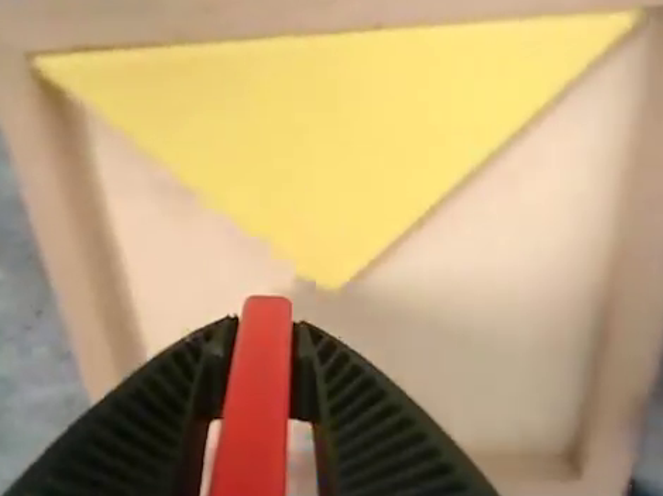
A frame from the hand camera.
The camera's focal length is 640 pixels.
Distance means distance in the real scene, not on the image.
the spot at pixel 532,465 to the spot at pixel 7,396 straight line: 13.4 cm.
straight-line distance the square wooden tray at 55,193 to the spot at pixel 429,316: 8.5 cm.
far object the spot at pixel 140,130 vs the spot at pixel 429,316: The spot at pixel 429,316.
